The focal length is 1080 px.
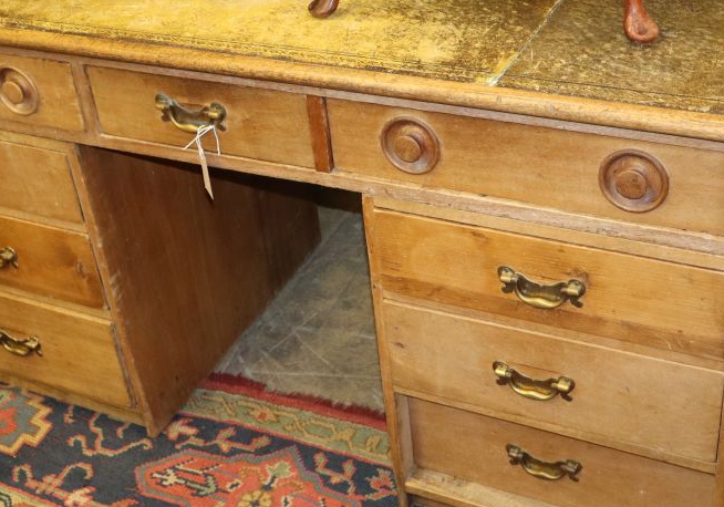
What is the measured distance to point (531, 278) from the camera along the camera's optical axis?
5.06 ft

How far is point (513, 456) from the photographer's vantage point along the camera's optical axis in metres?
1.82

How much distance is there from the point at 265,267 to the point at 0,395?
0.66 meters

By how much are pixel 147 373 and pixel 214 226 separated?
1.15ft

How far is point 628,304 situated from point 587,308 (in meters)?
0.06

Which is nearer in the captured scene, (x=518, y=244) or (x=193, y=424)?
(x=518, y=244)

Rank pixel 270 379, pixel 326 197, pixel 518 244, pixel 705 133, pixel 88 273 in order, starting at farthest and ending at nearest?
1. pixel 326 197
2. pixel 270 379
3. pixel 88 273
4. pixel 518 244
5. pixel 705 133

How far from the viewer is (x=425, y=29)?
154cm

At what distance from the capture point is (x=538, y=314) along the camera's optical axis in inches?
62.4

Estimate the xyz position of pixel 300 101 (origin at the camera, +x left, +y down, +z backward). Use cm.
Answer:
(9, -22, -153)

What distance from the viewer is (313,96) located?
1507 millimetres

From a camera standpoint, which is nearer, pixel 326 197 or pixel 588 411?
pixel 588 411

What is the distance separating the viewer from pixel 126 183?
6.49ft

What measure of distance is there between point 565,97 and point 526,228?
0.74 feet

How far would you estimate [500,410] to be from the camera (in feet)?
5.70

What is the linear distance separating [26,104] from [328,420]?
90 cm

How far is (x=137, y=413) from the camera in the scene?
7.26ft

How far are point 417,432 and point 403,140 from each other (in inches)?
24.6

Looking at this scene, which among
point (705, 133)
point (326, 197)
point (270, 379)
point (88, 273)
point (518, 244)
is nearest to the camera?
point (705, 133)

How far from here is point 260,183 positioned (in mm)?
2451

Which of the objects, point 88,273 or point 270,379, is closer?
point 88,273

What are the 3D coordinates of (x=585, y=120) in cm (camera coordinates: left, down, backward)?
(-27, -16, -132)

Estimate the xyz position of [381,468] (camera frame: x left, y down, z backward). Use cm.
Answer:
(-4, 42, -211)
